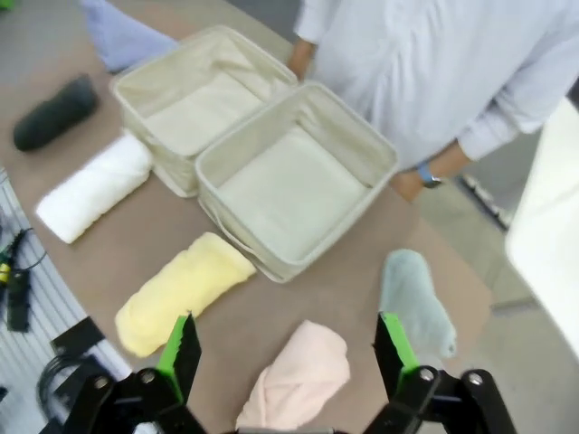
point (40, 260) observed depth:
60.6 cm
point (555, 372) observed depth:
157.1 cm
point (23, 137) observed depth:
48.8 cm
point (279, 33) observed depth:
199.6 cm
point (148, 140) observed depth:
50.4 cm
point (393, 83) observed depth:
55.0 cm
